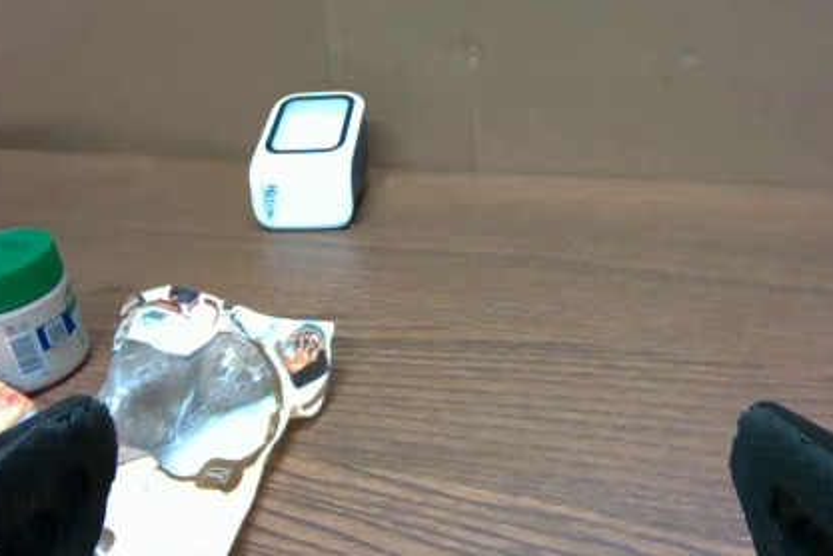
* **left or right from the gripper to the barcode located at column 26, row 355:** left
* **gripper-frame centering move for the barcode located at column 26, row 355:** 23.8 cm left; 17.3 cm down
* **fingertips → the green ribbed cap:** 36.7 cm
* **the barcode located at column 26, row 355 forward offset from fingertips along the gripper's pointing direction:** 23.2 cm
